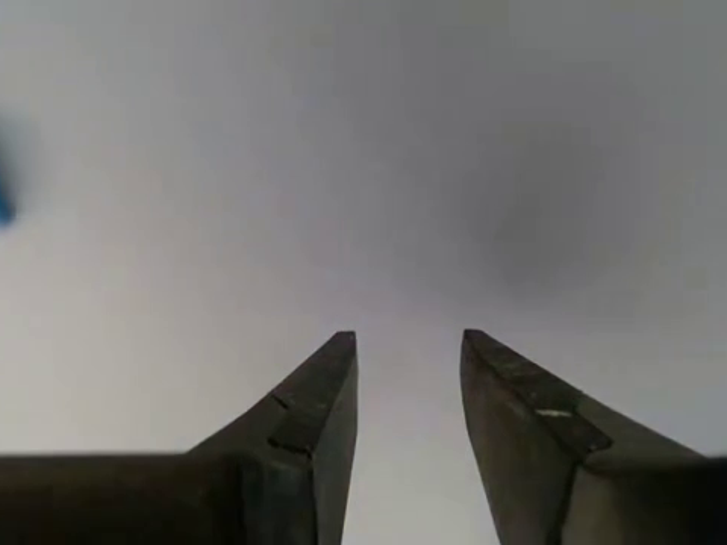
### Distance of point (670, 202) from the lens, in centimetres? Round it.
10 centimetres.

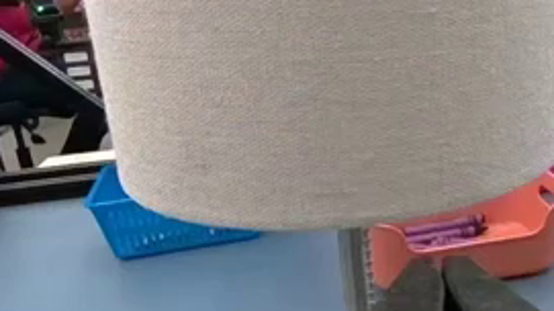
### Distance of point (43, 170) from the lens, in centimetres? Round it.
84 centimetres.

